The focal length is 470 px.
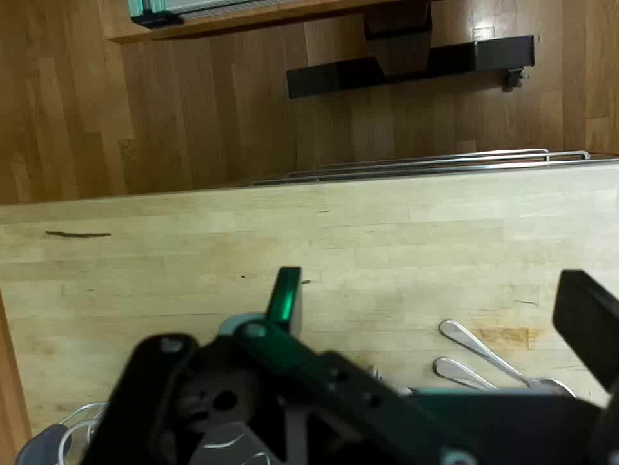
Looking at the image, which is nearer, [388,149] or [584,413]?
[584,413]

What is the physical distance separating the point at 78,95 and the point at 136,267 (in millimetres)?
1199

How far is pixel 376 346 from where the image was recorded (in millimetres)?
512

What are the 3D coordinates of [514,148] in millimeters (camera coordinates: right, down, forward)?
(550, -226, 1241)

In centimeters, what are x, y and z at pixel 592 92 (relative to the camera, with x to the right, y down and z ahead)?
(72.3, -35.7, 117.1)

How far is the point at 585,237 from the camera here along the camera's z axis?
1.456ft

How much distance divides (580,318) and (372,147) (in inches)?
48.26

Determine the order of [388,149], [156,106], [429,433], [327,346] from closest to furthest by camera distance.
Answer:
[429,433]
[327,346]
[388,149]
[156,106]

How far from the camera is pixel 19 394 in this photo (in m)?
1.84

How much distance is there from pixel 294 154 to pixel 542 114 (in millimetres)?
684

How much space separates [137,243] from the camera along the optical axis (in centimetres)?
54.9

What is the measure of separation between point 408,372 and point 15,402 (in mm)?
1873

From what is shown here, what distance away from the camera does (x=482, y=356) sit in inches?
19.20

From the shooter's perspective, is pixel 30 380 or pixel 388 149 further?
pixel 388 149

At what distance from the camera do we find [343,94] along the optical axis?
132.3cm

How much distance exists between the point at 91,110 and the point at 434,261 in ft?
4.54

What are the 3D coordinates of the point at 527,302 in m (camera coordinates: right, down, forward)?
(0.222, 0.071, 0.468)

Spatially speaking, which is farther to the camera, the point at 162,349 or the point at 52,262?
the point at 52,262

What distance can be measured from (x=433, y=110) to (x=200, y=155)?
70.1 cm

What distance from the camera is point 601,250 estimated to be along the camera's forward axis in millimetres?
443

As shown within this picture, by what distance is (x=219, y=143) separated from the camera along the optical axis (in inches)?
56.73

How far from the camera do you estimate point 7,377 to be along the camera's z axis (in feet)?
6.03

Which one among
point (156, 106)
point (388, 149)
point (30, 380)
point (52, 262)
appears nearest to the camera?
point (52, 262)
